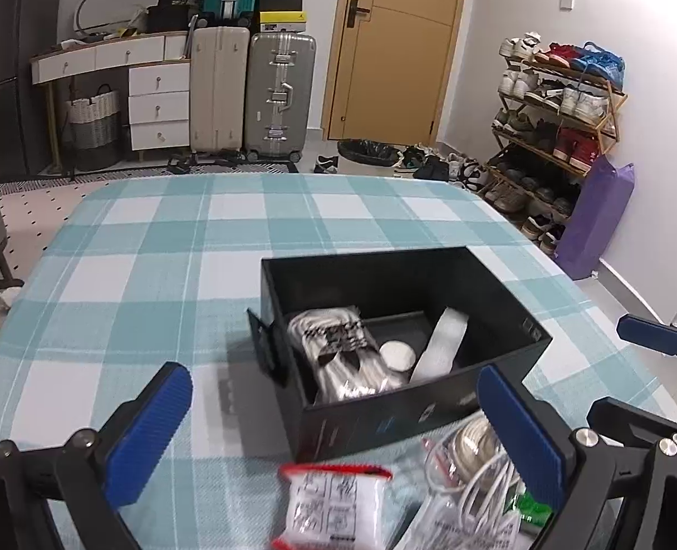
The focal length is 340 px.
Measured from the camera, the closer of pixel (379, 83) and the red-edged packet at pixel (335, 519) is the red-edged packet at pixel (335, 519).
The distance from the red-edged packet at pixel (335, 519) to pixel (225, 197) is 42.0 cm.
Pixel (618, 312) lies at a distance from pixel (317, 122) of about 215.0 cm.
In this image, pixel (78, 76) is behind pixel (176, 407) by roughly 131.6 cm.
